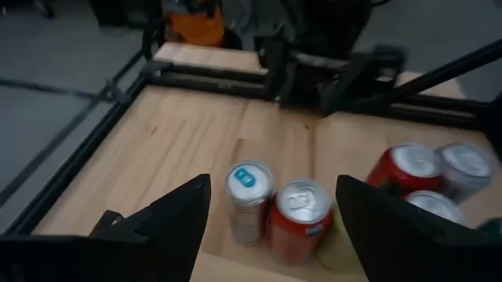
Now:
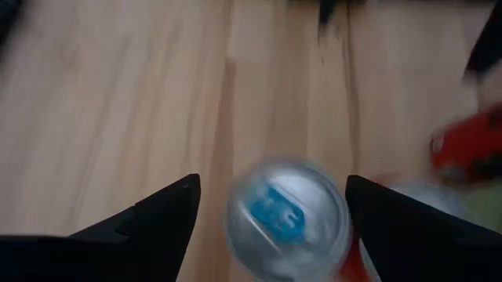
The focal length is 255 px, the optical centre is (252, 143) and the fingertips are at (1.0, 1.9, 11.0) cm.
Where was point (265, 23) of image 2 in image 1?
[264, 121]
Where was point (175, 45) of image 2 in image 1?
[210, 127]
